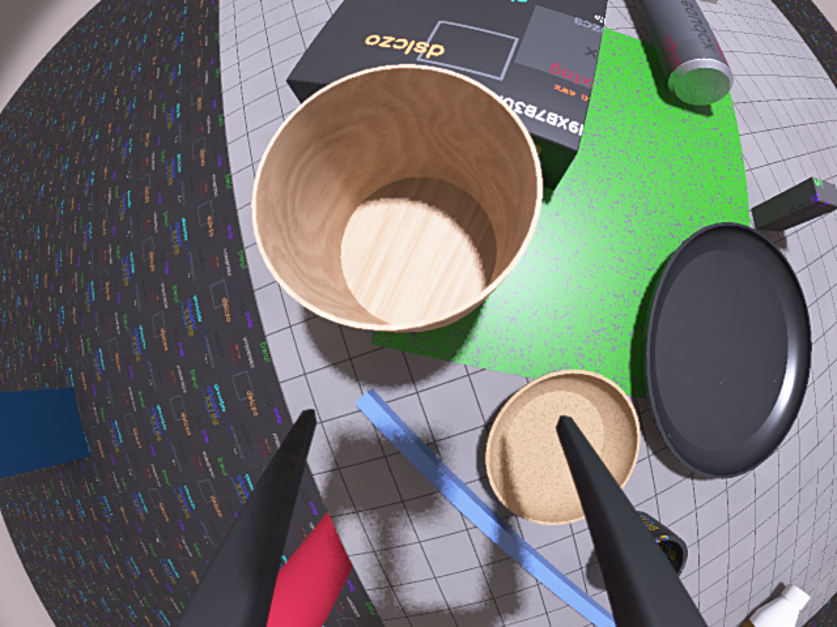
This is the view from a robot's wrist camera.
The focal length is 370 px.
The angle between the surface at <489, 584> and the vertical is 90°.
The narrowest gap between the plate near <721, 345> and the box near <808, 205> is 0.6 inches.
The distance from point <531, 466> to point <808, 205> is 9.4 inches.
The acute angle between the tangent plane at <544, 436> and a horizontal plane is 0°.
